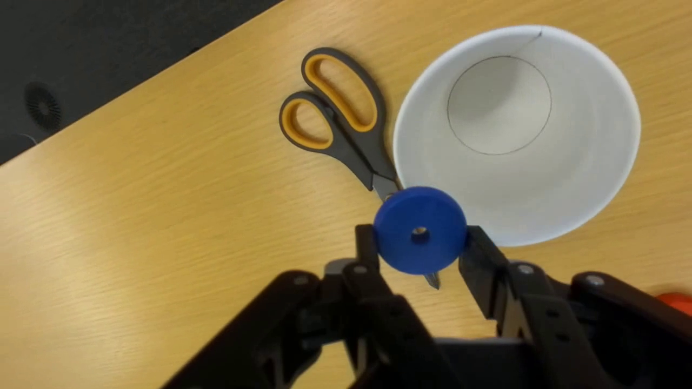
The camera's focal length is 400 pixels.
The breadth of the blue disc at (419,225) is about 35 mm.
From where the picture was taken, the white cup at (517,127) is about 250 mm away.
Going straight from the white cup at (517,127) to the blue disc at (419,225) covers 135 mm.
